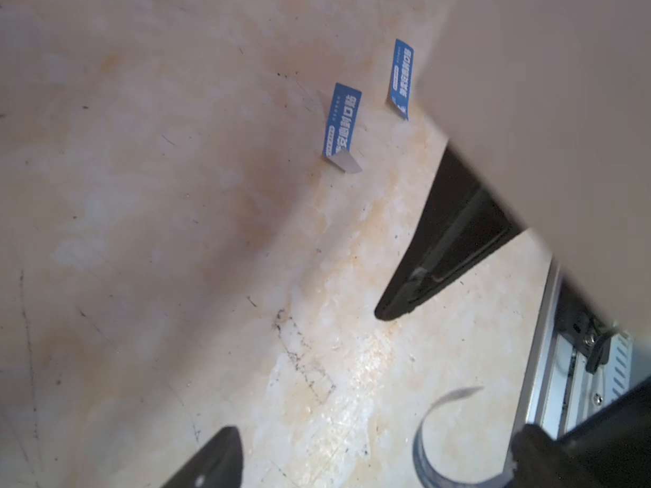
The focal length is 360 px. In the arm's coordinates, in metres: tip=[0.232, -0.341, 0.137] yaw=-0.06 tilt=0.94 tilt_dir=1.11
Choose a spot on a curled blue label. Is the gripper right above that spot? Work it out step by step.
Curled blue label: at (435, 484)
Where the gripper would land: (271, 417)
Error right in the image ~ 0.112 m
Error up in the image ~ -0.040 m
Image right, in the arm's axes = (cos(yaw), sin(yaw)) = (cos(-0.06), sin(-0.06)) = (0.998, -0.060)
Image up, in the arm's axes = (-sin(yaw), cos(yaw)) = (0.060, 0.998)
Move = error right * image right + error up * image up = 0.112 * (0.998, -0.060) + (-0.040) * (0.060, 0.998) = (0.109, -0.047) m
New position = tip + move = (0.232, -0.341) + (0.109, -0.047) = (0.341, -0.388) m
Distance to move = sqrt(0.109**2 + (-0.047)**2) = 0.119 m
Lined up (within 0.02 m)? 0.119 >= 0.02, so no
